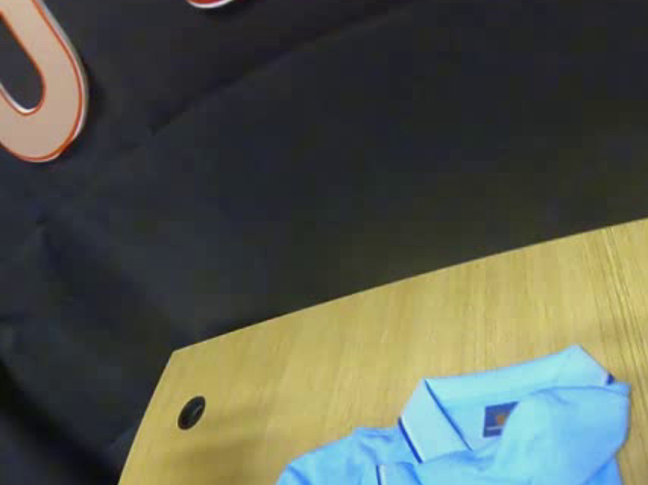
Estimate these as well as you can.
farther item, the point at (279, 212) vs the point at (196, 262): The point at (196, 262)
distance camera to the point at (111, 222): 0.540m
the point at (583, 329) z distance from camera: 0.356m
